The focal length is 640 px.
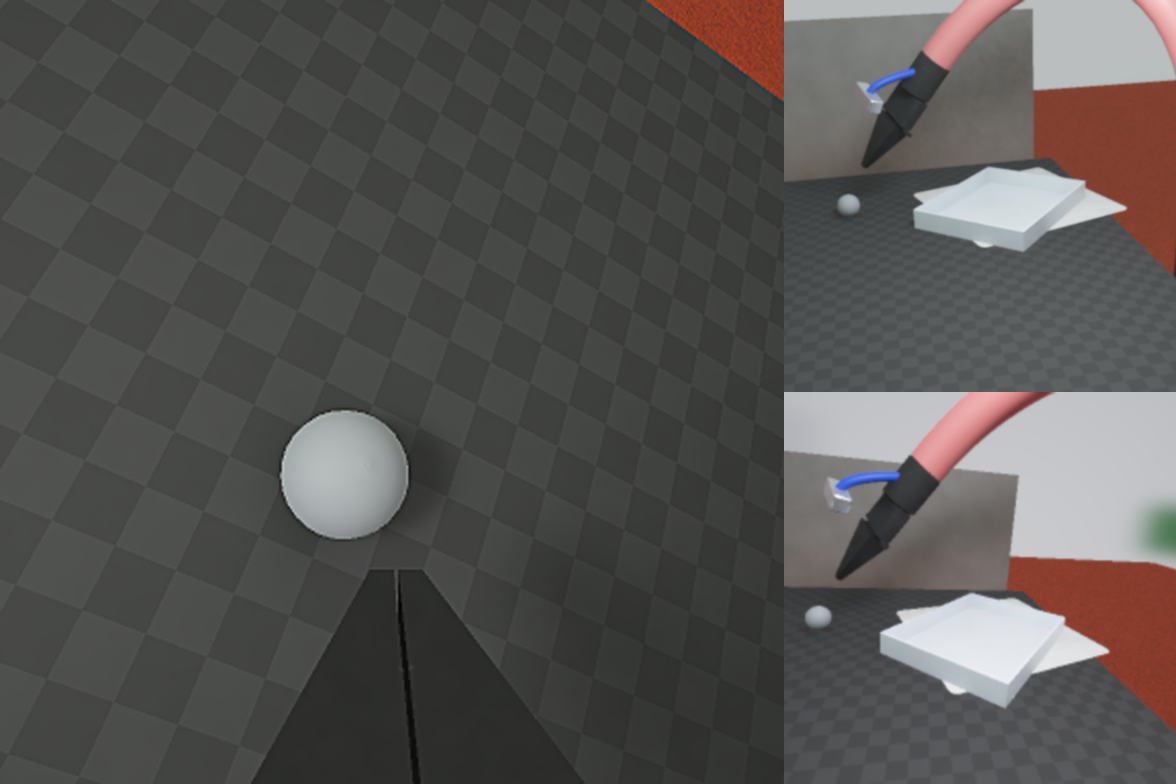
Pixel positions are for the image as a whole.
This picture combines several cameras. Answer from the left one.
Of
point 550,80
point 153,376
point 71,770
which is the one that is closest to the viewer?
point 71,770

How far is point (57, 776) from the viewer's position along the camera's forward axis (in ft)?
0.584

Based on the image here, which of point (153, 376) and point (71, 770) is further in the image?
point (153, 376)

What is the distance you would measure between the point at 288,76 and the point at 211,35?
3.4 centimetres

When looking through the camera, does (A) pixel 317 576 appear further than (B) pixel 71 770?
Yes

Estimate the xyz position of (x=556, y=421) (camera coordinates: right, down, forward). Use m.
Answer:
(0.069, 0.013, 0.274)

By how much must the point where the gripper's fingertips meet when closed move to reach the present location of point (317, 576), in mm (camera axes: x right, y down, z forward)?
(-26, 24, 89)

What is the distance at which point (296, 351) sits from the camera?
0.778 feet

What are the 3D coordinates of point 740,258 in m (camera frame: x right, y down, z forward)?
(0.184, -0.071, 0.346)

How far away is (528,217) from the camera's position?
29.7cm

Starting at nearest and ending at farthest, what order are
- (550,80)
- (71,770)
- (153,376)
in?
1. (71,770)
2. (153,376)
3. (550,80)

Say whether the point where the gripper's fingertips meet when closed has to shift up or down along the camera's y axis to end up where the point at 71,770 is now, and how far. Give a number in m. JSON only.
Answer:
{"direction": "down", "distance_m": 0.068}

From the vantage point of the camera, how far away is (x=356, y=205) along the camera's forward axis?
0.263 metres

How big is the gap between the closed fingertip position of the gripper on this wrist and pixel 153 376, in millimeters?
126

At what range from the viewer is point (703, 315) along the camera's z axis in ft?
1.064

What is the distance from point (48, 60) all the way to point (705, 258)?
0.309 meters

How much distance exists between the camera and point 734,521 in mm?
298

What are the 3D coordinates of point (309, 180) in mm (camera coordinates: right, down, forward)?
(-33, -85, 257)

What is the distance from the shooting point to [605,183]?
1.056 ft

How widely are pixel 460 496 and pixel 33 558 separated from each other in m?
0.146

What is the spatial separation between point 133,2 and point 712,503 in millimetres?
321

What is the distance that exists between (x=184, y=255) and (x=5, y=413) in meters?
0.079

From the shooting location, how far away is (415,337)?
258mm

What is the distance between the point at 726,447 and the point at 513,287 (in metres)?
0.129

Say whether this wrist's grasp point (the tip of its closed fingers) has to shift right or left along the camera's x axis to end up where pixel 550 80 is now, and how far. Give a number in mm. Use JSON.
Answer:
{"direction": "right", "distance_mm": 79}

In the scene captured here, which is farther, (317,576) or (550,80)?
(550,80)

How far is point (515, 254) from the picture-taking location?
0.947ft
